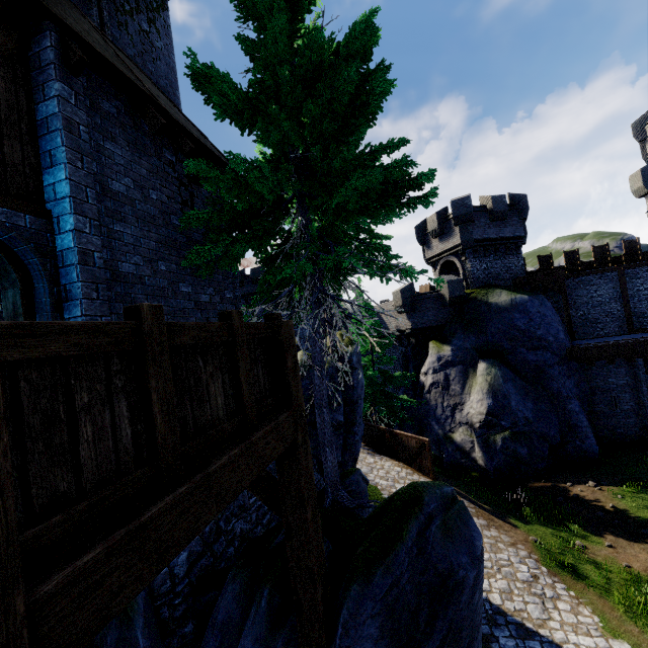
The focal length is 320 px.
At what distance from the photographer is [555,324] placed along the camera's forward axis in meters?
20.7

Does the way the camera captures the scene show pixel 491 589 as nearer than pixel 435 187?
No

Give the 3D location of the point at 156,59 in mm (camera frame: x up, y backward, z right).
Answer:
(9959, -12188, -6303)

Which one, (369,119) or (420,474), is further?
(420,474)

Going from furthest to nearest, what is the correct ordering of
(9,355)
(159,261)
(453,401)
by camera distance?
(453,401) → (159,261) → (9,355)

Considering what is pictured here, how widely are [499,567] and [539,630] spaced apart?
1.99 m

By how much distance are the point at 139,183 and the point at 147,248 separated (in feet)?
4.28

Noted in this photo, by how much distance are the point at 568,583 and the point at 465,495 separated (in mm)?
4743

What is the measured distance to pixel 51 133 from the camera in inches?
181

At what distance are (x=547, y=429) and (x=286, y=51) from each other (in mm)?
20426

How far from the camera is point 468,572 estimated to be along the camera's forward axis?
446 cm

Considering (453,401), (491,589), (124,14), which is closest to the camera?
(491,589)

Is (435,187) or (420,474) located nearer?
(435,187)

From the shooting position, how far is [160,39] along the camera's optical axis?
12586 millimetres

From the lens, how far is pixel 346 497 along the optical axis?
603 centimetres

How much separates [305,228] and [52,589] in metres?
6.53

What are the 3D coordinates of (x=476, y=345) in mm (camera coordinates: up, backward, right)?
(-1427, -21234, 9987)

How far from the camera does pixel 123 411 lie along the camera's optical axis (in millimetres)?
1798

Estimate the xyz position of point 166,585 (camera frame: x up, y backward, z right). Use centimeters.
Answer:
(-385, -477, -232)

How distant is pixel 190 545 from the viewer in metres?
5.34

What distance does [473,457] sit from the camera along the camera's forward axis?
1859 cm

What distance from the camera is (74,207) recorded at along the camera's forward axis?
4.58 meters

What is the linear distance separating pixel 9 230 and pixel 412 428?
77.2 ft
